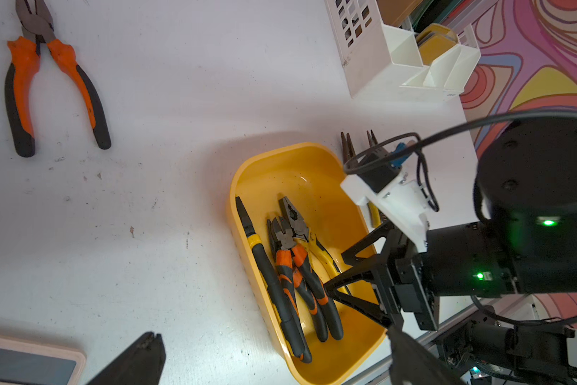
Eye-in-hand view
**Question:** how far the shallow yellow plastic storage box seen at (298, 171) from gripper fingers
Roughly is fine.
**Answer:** 27 cm

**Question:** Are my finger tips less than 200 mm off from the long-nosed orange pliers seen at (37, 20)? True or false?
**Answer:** false

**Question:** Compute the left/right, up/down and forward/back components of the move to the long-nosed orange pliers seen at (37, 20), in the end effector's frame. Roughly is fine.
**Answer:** 23 cm to the left, 14 cm up, 23 cm forward

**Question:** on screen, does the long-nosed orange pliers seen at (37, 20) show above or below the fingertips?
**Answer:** above

